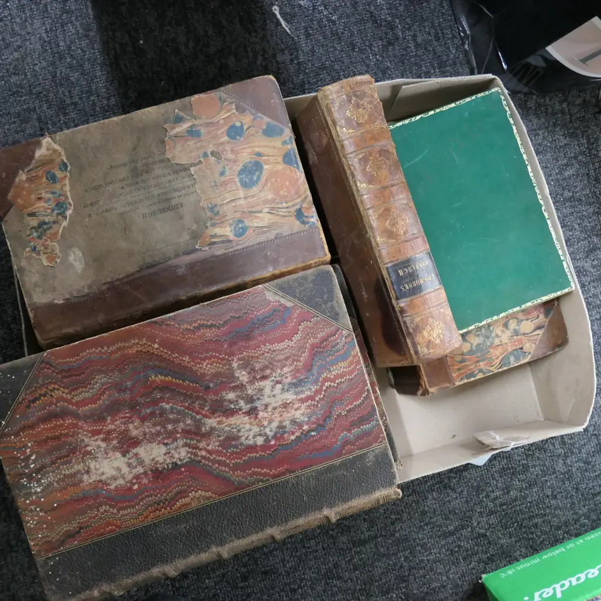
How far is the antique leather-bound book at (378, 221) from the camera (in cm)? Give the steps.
Endpoints: (327, 85), (420, 363)
True size ≈ 24.0 cm
Size in the image = √((420 − 327)² + (363 − 85)²) = 293 px
Focal length ≈ 740 px
Depth = focal length × true size ÷ size in the image = 740 × 24.0 ÷ 293 = 60.6 cm
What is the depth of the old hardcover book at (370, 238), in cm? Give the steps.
Endpoints: (330, 84), (422, 361)
True size ≈ 24.0 cm
Size in the image = √((422 − 330)² + (361 − 84)²) = 292 px
Depth = focal length × true size ÷ size in the image = 740 × 24.0 ÷ 292 = 60.8 cm
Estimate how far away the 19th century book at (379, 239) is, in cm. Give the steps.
Endpoints: (328, 84), (421, 362)
True size ≈ 24.0 cm
Size in the image = √((421 − 328)² + (362 − 84)²) = 293 px
Depth = focal length × true size ÷ size in the image = 740 × 24.0 ÷ 293 = 60.6 cm
